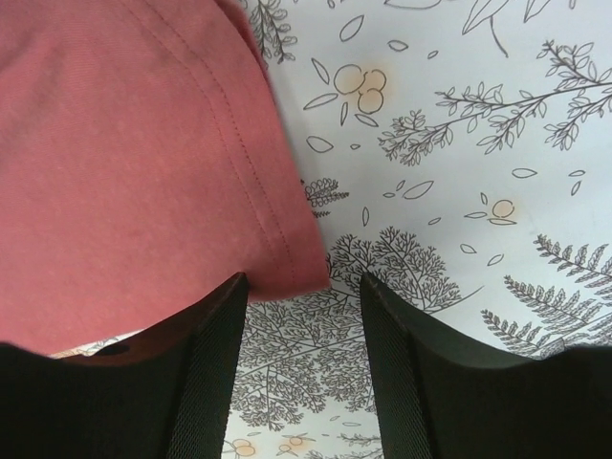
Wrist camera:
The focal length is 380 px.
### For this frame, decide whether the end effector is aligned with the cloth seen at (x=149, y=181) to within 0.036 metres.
No

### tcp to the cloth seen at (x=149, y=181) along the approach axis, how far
0.022 metres

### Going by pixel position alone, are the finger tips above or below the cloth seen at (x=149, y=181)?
Below

